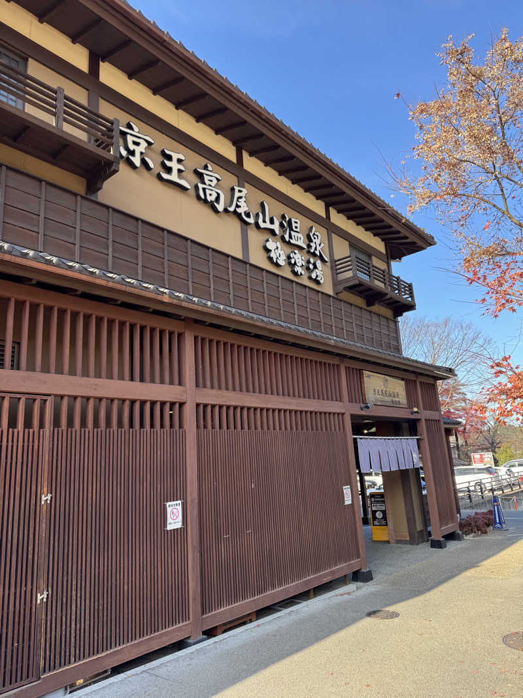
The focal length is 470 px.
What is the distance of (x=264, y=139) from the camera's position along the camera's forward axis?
34.1ft

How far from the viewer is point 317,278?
12125mm

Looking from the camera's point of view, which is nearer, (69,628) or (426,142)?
(69,628)

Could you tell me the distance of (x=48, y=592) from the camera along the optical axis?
495 centimetres

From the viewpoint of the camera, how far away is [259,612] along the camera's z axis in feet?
26.4

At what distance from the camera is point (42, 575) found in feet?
16.2

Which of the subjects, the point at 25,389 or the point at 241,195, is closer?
the point at 25,389

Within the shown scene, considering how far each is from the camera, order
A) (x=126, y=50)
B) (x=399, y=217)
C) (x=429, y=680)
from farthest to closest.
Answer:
(x=399, y=217)
(x=126, y=50)
(x=429, y=680)

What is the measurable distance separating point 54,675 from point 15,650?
1.79ft

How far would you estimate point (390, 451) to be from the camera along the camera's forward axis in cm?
1210

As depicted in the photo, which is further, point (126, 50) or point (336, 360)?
point (336, 360)

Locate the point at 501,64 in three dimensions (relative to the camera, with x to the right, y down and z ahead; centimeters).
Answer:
(425, -504, 825)

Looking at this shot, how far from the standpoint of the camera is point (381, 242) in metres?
16.1

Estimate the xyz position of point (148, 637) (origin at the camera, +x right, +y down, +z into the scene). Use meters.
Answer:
(-1.41, 3.58, 5.78)

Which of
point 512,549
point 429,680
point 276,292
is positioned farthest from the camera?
point 512,549

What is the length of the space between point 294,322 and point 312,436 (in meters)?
2.40

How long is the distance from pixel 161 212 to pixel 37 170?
2.21 metres

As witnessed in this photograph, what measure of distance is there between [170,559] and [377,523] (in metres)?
10.7

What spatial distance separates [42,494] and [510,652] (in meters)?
5.84

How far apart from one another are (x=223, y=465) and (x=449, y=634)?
3.93 m

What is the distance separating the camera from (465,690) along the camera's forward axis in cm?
477

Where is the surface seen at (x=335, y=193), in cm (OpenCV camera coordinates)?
(208, -437, 1306)

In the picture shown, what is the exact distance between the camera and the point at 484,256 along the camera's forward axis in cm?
918
